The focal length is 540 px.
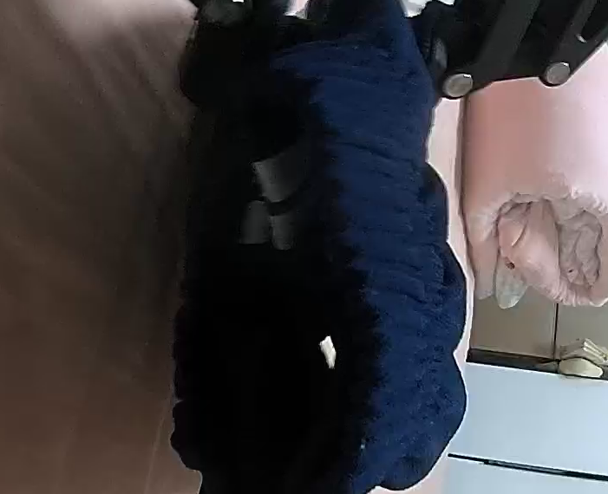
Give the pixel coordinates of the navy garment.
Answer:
(327, 287)

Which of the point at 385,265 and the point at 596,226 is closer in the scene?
the point at 385,265

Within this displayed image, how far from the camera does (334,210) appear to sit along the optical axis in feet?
0.27

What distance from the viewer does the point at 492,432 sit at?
1986 millimetres

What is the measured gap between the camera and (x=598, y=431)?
183.9 centimetres

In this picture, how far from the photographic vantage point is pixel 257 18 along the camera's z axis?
9.9 cm

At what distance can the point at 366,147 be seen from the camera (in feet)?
0.28

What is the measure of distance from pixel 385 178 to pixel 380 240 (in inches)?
0.41

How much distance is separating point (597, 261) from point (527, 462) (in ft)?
3.68

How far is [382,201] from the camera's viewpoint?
8.6 centimetres

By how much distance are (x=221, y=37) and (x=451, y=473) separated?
2179 millimetres

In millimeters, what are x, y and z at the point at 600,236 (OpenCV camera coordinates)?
(629, -47, 1040)

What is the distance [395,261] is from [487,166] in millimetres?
1010

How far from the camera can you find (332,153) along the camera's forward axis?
8.4 cm

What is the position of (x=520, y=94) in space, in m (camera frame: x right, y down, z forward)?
(0.432, -0.323, 1.010)

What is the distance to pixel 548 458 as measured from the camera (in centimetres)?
186.4
